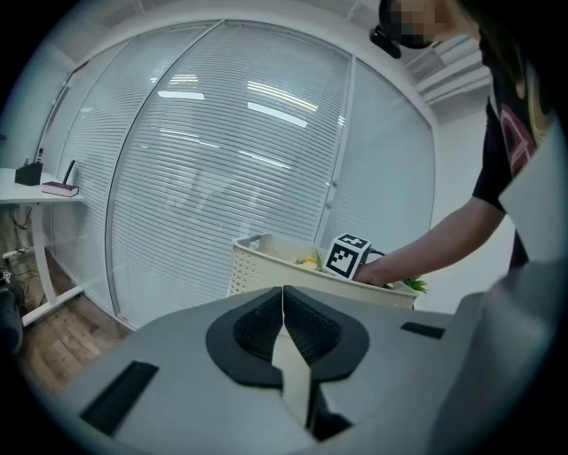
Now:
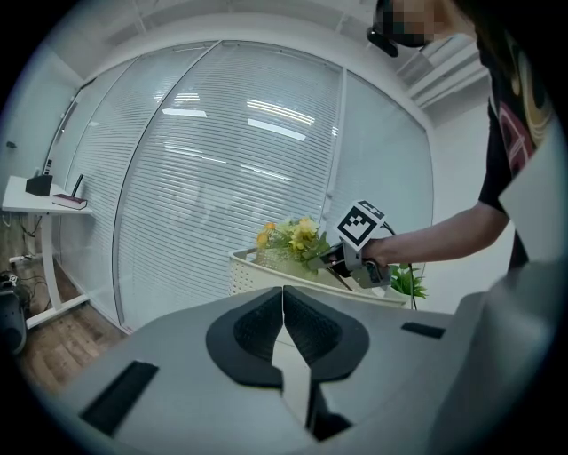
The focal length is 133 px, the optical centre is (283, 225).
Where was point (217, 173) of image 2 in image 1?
[215, 158]
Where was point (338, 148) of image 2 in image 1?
[342, 137]
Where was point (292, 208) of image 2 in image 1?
[292, 196]
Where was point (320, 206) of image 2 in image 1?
[324, 194]
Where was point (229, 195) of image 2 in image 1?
[227, 181]
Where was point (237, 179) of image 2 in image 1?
[235, 166]
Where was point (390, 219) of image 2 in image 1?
[390, 213]
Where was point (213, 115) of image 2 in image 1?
[211, 97]
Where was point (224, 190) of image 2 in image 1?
[223, 176]
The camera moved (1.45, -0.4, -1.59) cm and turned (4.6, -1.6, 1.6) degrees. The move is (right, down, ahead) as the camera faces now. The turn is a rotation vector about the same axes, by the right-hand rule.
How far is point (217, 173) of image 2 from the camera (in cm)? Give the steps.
Match in image 1: (215, 158)
Lens distortion: too large to triangulate
Estimated depth ≈ 54.1 cm
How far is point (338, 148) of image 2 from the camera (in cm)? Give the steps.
Match in image 1: (342, 137)
Lens distortion: too large to triangulate
Estimated depth ≈ 62.5 cm
